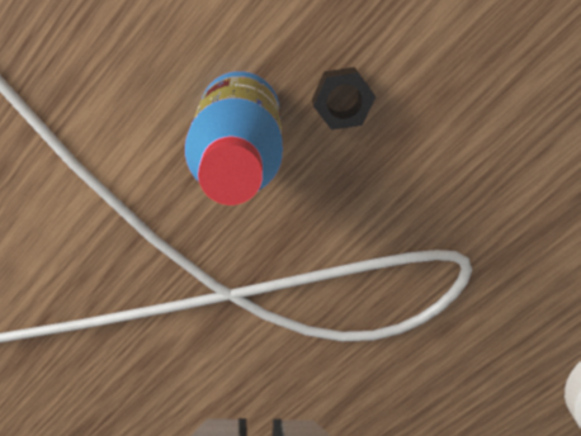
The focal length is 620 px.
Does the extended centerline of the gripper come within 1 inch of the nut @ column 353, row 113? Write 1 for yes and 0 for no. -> 0
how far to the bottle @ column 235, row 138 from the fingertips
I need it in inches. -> 6.7
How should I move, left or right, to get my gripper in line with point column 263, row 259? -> right
